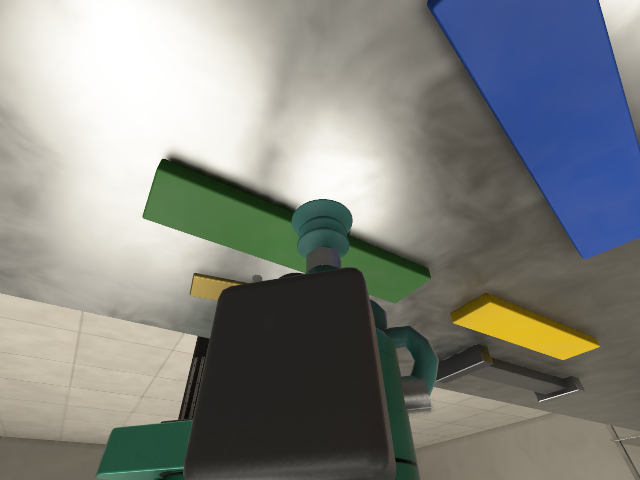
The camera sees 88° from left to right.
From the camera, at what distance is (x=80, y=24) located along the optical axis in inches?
6.76

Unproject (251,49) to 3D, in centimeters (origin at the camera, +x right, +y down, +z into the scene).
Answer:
(-3.8, -10.5, 18.3)

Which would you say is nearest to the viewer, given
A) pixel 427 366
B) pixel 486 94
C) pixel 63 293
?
pixel 427 366

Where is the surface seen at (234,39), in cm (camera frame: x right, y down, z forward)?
(-4.6, -10.8, 17.9)

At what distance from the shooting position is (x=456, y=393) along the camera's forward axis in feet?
11.042

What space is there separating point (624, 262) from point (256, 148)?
15.05 inches

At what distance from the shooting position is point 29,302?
191.0 centimetres

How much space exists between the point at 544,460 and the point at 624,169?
16.970 ft

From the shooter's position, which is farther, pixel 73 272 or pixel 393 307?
pixel 393 307

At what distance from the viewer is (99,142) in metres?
0.222

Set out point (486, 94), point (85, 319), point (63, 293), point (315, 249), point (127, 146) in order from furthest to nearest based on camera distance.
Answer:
point (85, 319), point (63, 293), point (127, 146), point (486, 94), point (315, 249)

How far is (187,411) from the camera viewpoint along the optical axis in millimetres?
1031

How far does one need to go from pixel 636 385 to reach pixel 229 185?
842mm

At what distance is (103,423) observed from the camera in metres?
3.857

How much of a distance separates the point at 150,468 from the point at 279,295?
84.8 cm

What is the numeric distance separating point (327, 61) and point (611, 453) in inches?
198.07

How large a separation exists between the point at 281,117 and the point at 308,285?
172 millimetres

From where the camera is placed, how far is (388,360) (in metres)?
0.084

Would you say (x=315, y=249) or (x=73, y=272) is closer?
(x=315, y=249)

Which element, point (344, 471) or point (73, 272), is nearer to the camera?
point (344, 471)

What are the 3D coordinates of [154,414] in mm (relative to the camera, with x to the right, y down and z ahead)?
(-1820, 1919, 3640)

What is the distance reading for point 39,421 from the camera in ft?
12.228

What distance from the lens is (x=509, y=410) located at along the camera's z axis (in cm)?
389.4
